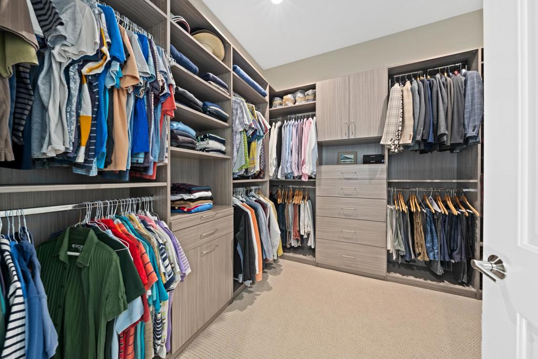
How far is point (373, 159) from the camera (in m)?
2.184
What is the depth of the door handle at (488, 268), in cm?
48.1
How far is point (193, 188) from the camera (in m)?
1.440
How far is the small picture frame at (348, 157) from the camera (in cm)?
233.7
